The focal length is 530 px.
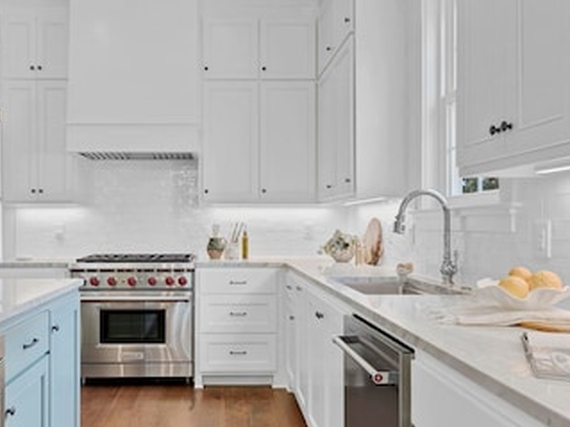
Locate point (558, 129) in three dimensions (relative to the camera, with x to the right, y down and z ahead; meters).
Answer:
(0.66, -0.20, 1.38)

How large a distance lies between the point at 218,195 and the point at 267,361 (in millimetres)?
1319

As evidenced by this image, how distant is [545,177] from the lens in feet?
6.26

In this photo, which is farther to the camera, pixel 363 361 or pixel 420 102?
pixel 420 102

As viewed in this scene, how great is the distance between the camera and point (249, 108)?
163 inches

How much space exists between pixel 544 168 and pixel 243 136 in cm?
275

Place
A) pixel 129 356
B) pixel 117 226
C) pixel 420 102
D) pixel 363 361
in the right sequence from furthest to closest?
pixel 117 226 → pixel 129 356 → pixel 420 102 → pixel 363 361

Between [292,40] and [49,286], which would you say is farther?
[292,40]

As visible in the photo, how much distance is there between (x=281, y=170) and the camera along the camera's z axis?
13.7 feet

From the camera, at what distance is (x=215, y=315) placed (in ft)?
12.3

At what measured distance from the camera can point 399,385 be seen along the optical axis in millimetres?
1424

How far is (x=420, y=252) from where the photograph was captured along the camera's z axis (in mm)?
2930

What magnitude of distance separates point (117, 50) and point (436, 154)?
243 cm

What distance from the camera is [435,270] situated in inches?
109

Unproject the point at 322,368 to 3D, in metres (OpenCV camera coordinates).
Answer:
(0.16, 0.71, 2.42)

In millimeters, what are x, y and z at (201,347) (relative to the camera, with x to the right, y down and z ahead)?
(-617, 965, 3723)

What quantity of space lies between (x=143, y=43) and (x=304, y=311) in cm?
235

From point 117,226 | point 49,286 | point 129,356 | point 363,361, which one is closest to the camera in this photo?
point 363,361

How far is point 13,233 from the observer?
13.7ft

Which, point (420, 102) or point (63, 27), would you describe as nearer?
point (420, 102)

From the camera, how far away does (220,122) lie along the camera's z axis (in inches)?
162

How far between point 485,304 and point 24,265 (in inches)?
129

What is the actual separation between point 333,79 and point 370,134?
0.73 m
